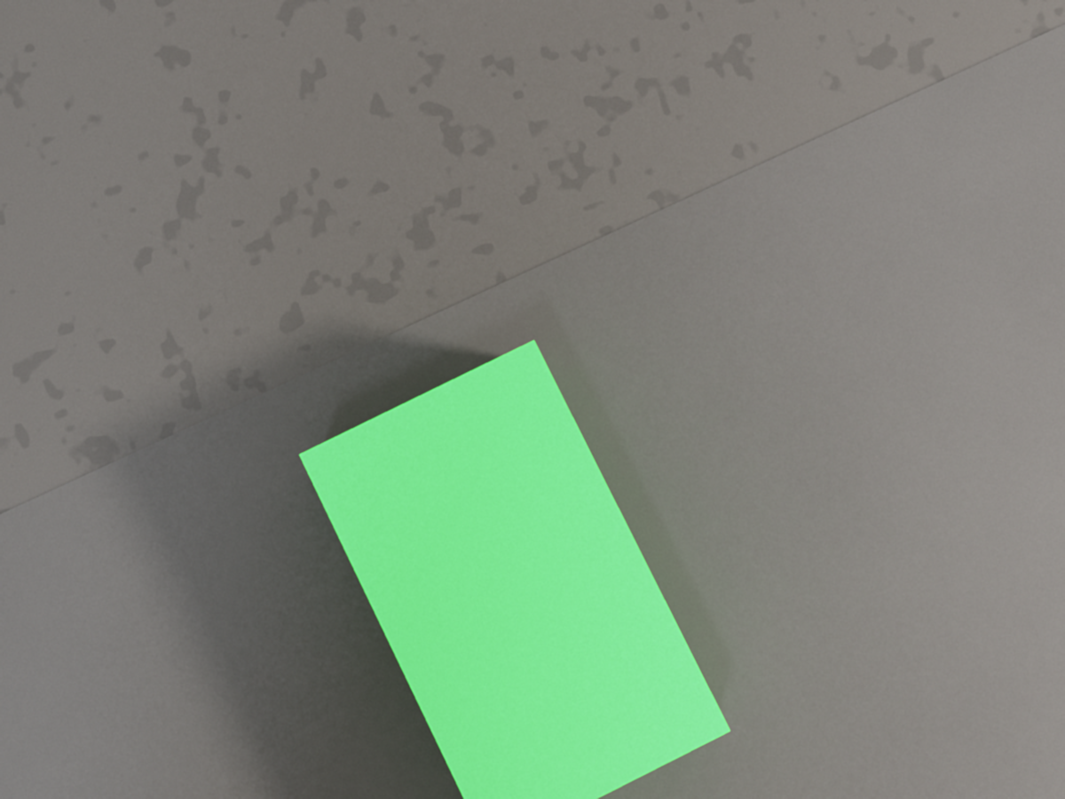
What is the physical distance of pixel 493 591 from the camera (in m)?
0.286

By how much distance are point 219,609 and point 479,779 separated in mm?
56

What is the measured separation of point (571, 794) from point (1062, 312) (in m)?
0.118

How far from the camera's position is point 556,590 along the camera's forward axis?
0.286 meters

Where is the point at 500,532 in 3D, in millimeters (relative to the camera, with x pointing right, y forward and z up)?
(-5, 288, -21)

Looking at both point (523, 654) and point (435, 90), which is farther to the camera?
point (435, 90)

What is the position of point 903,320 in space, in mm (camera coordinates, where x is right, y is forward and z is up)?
(64, 314, 14)

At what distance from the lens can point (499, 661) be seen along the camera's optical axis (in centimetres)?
28.5

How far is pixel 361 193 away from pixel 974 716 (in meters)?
0.136

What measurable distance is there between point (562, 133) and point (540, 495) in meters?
0.069

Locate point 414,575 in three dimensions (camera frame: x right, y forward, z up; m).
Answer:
(-0.019, 0.287, -0.028)

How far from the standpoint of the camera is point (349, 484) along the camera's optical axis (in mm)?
289

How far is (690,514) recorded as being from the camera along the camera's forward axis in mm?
309

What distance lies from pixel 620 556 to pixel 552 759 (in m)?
0.033

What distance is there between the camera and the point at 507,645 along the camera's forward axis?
0.285 meters

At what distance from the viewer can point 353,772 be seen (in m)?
0.303

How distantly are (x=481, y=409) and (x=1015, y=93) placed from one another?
0.112m

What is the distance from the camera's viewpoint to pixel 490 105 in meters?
0.320

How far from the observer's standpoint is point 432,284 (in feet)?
1.034

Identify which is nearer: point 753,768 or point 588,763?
point 588,763

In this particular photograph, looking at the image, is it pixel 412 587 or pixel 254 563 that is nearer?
pixel 412 587
